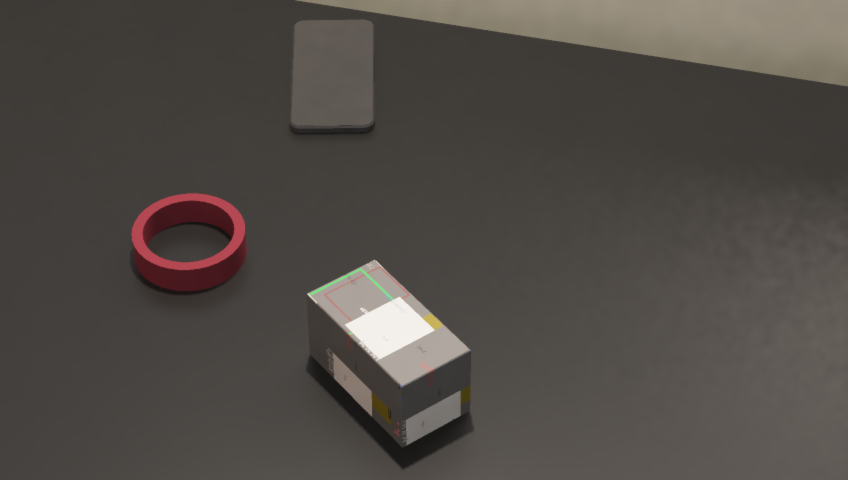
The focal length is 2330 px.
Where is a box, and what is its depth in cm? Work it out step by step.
Position in the image: (389, 352)
Endpoints: (324, 285), (455, 418)
Span in the image = √((455 − 324)² + (418 − 285)²) = 187 px
Real span ≈ 14.6 cm
Distance = focal length × real span / span in the image = 2330 × 14.6 / 187 = 181.9 cm
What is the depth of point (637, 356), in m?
1.855
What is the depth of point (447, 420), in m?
1.800
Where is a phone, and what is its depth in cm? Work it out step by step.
Position in the image: (332, 76)
Endpoints: (291, 76), (374, 76)
Span in the image = 374 − 291 = 83 px
Real span ≈ 7.5 cm
Distance = focal length × real span / span in the image = 2330 × 7.5 / 83 = 210.5 cm
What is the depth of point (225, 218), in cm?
195.4
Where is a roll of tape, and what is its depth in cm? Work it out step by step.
Position in the image: (196, 270)
Endpoints: (133, 242), (245, 242)
Span in the image = 245 − 133 = 112 px
Real span ≈ 9.2 cm
Distance = focal length × real span / span in the image = 2330 × 9.2 / 112 = 191.4 cm
